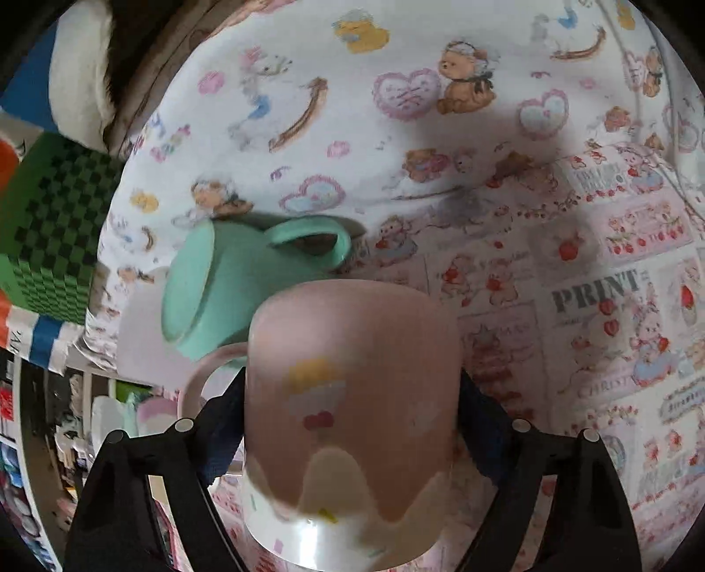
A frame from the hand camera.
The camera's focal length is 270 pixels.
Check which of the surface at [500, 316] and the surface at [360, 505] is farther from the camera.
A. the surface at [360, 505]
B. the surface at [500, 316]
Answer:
B
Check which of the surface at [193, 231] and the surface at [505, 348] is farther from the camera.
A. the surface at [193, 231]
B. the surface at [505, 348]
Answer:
A
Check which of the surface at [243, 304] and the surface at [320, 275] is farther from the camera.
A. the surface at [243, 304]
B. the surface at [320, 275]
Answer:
B
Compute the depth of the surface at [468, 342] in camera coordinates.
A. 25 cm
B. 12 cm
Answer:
B
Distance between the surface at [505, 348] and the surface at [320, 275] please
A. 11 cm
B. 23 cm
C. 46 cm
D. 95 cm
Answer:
A
